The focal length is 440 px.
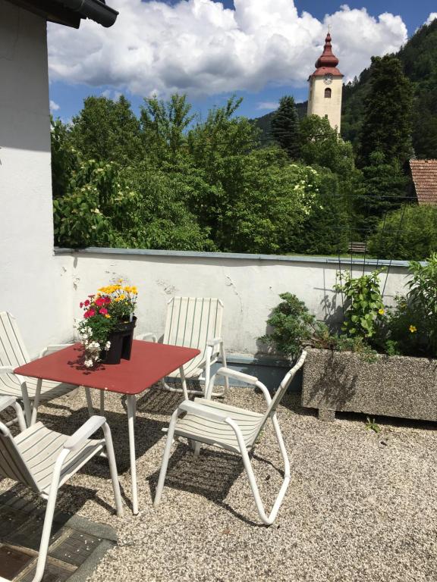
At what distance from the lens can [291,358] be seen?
14.4 ft

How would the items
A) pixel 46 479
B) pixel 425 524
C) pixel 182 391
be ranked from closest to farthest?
1. pixel 46 479
2. pixel 425 524
3. pixel 182 391

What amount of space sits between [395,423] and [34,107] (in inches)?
169

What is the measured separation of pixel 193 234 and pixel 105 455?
4760mm

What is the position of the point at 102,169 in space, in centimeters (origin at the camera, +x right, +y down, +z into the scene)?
(-130, -137, 500)

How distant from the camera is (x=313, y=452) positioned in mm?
3371

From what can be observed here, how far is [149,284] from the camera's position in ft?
15.5

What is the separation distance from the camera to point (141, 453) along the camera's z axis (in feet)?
10.7

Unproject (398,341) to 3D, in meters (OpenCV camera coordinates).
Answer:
(1.59, 0.44, 3.92)

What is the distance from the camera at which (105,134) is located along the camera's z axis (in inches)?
868

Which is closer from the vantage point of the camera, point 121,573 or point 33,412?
point 121,573

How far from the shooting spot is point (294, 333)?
13.5 feet

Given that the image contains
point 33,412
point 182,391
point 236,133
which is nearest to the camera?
point 33,412

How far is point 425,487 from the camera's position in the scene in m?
2.98

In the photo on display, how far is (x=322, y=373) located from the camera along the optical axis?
3.84 meters

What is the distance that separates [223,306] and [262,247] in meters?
8.80

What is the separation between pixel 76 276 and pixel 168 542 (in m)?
3.14

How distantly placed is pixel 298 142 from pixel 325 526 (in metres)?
48.1

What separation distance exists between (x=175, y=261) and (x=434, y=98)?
6725cm

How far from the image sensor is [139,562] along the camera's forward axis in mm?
2227

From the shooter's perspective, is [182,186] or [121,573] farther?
[182,186]

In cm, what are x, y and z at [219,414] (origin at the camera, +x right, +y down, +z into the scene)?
(1, 70, 253)

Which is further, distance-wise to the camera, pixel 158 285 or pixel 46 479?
pixel 158 285
